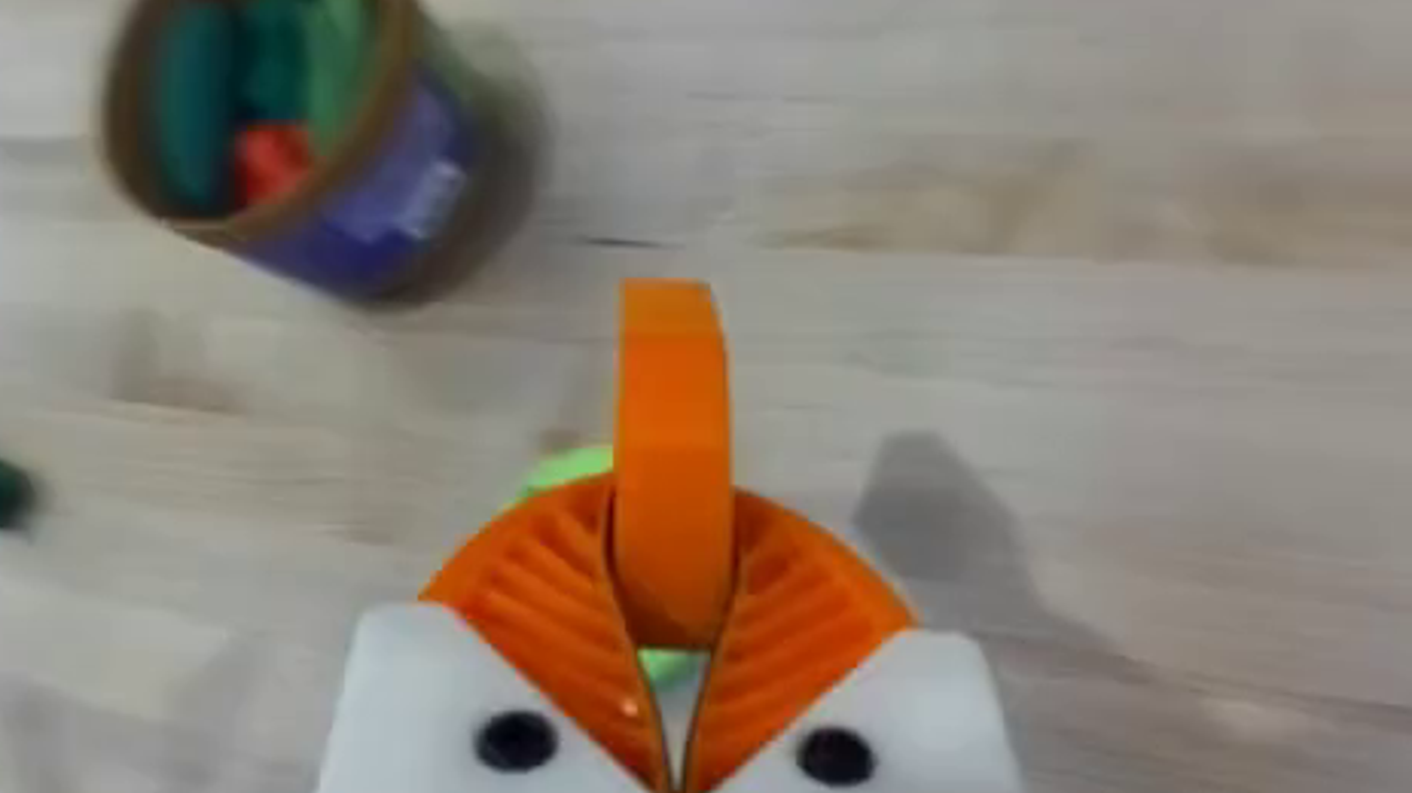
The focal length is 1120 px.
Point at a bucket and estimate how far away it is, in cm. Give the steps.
Pixel: (349, 233)
Edges: (127, 20), (481, 162)
Span in pixels = √((481 - 127)² + (162 - 20)²) = 381 px
Physical span ≈ 15.1 cm
Distance from the camera = focal length × physical span / span in pixels = 1120 × 15.1 / 381 = 44.4 cm
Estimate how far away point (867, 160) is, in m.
0.42
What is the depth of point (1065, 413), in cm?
36.9
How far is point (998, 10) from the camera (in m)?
0.42
